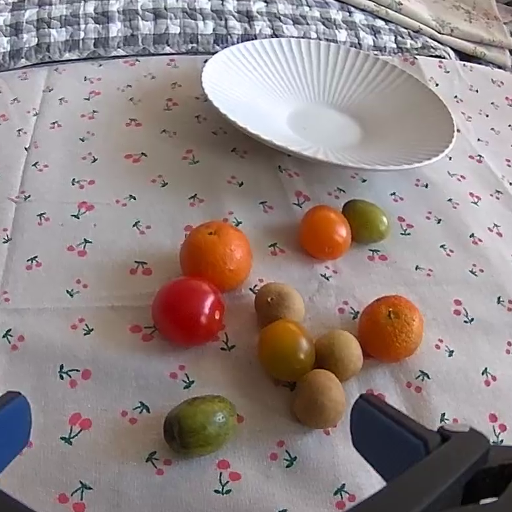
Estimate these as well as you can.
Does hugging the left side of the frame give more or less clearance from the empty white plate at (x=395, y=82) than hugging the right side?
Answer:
More.
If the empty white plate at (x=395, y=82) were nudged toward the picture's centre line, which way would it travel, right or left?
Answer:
Left.
